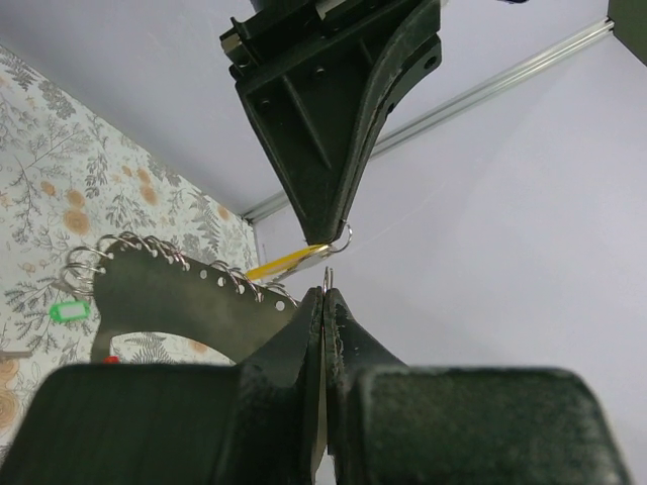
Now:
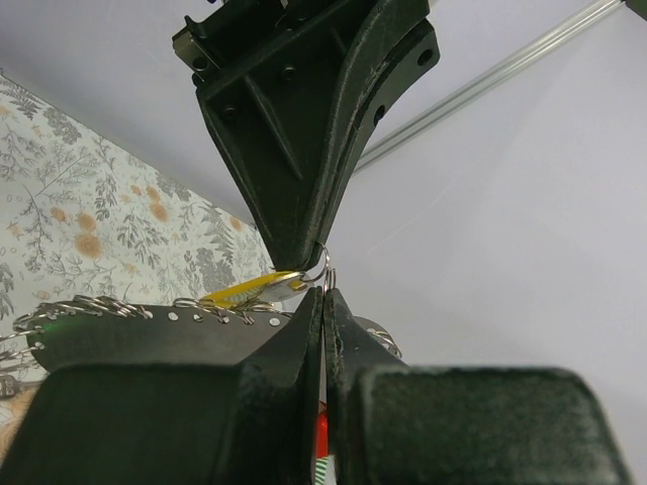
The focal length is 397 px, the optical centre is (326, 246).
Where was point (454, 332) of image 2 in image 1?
[429, 334]
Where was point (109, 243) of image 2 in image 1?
[97, 221]
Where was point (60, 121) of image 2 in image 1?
[54, 95]
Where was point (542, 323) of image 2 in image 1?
[513, 330]
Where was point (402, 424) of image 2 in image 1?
on the gripper
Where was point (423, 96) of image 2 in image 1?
[416, 103]
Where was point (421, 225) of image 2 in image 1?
[405, 228]
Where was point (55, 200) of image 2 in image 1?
[45, 174]
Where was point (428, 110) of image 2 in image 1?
[420, 117]
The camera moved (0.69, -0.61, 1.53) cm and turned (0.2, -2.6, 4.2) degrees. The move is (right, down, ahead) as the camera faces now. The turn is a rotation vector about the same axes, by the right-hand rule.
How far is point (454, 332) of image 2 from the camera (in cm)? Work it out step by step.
Same point in image 1: (429, 334)
Lens distortion: small
With the camera's turn undone = (429, 334) rotated by (-0.2, 2.6, -4.2) degrees = (455, 328)
Parallax in y = 328 - 332 = -4 px, too small to triangulate
Depth by eye ~ 74.3 cm
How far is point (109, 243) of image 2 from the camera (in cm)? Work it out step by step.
Same point in image 1: (97, 221)
Lens distortion: small
With the camera's turn undone = (97, 221) rotated by (-0.2, 2.6, -4.2) degrees = (119, 239)
Parallax in x = 119 - 109 = 10 px
Pixels from centre = 119 - 326 = -207 px
Depth = (focal length * move right - pixels from centre * move ahead) / parallax = (397 * 0.69 - (-207) * 1.53) / 10 = (273.93 - (-316.71)) / 10 = 590.64 / 10 = 59.1 cm
